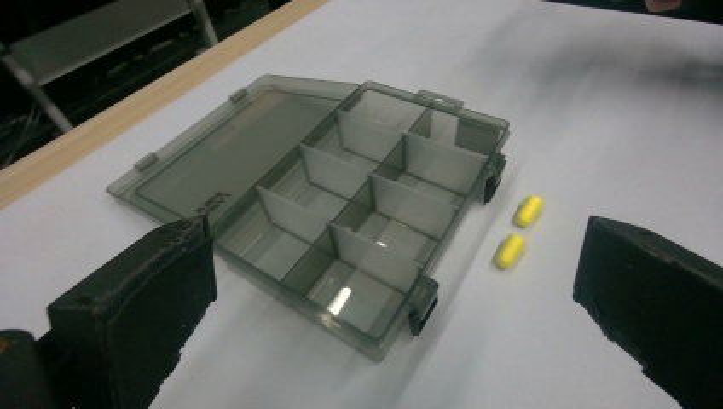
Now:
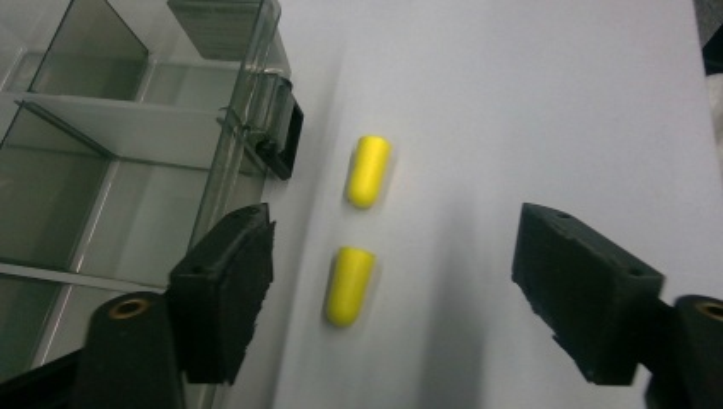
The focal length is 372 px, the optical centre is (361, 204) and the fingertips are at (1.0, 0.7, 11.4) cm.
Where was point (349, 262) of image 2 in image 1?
[513, 240]
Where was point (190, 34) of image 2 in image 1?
[457, 133]
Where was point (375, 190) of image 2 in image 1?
[531, 219]
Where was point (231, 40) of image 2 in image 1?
[475, 140]
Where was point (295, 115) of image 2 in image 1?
[500, 177]
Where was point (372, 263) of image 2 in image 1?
[524, 244]
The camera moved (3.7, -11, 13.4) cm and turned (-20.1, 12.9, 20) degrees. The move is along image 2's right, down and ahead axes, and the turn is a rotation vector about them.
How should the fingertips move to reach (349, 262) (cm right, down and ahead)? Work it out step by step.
Match in image 1: (513, 240)
Lens distortion: small
Without the rotation = (513, 240) rotated by (20.1, -12.9, -20) degrees = (408, 71)
Parallax in y = 71 − 262 = -191 px
Pixels from centre = 71 − 204 = -133 px
Depth = (focal length × move down − pixels from centre × move ahead) / parallax = (372 × (-11) − (-133) × 13.4) / (-191) = (-4092 − (-1782.2)) / (-191) = -2309.8 / (-191) = 12.1 cm
Right of the camera = (x − centre x) × depth / focal length = (349 − 361) × 12.1 / 372 = -0.4 cm
Down from the camera = (y − centre y) × depth / focal length = (262 − 204) × 12.1 / 372 = 1.9 cm
Offset = (right, down, depth) − fingertips = (-0.4, 1.9, 12.1) − (1.0, 0.7, 11.4) = (-1.4, 1.2, 0.7) cm
Between the fingers? maybe
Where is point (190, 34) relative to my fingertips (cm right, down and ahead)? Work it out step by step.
Match in image 1: (457, 133)
Lens distortion: small
Without the rotation = (457, 133) rotated by (20.1, -12.9, -20) degrees = (322, -31)
Parallax in x = 322 − 190 = 132 px
Pixels from centre = 322 − 361 = -39 px
Depth = (focal length × move right − pixels from centre × move ahead) / parallax = (372 × 3.7 − (-39) × 13.4) / 132 = (1376.4 − (-522.6)) / 132 = 1899 / 132 = 14.4 cm
Right of the camera = (x − centre x) × depth / focal length = (190 − 361) × 14.4 / 372 = -6.6 cm
Down from the camera = (y − centre y) × depth / focal length = (34 − 204) × 14.4 / 372 = -6.6 cm
Offset = (right, down, depth) − fingertips = (-6.6, -6.6, 14.4) − (1.0, 0.7, 11.4) = (-7.6, -7.3, 3.0) cm
Between the fingers? no
